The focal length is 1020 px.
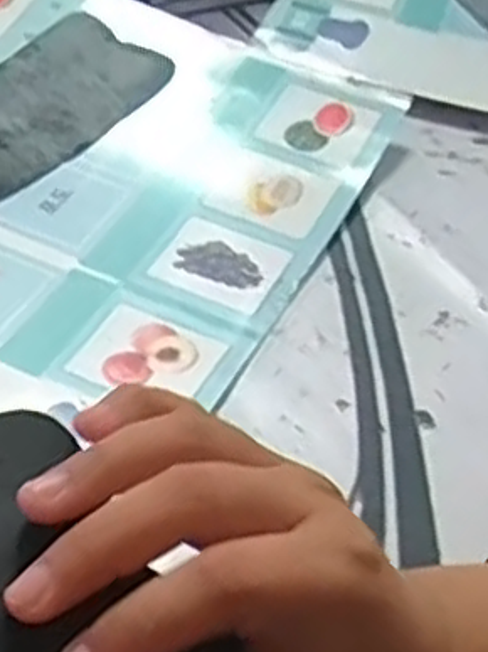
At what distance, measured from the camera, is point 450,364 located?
564 mm

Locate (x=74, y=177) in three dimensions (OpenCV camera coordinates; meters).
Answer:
(-0.107, -0.094, 0.644)

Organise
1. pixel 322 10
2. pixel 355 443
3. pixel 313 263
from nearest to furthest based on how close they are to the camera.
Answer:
pixel 355 443 → pixel 313 263 → pixel 322 10

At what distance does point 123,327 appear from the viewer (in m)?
0.555

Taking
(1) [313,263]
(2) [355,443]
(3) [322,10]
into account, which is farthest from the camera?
(3) [322,10]

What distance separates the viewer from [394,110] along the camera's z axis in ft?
2.361

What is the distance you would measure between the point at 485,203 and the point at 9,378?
0.335m

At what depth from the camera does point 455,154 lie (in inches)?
28.66

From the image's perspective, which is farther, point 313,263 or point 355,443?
point 313,263

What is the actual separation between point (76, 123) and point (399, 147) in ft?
0.739

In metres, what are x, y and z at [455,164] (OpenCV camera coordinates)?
(0.141, -0.109, 0.714)

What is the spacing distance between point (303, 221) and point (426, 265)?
0.258 feet

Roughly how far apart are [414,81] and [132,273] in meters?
0.335

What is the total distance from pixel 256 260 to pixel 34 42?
0.256m

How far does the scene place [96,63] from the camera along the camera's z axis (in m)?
0.720

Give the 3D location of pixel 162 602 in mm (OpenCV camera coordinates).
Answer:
(-18, 60, 220)

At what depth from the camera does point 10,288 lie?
57.1 cm

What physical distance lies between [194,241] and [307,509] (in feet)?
1.243

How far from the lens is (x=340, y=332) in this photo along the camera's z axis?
1.883ft

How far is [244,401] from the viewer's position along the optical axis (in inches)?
20.79

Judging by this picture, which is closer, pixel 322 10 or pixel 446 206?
pixel 446 206

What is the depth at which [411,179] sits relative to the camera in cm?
69.5
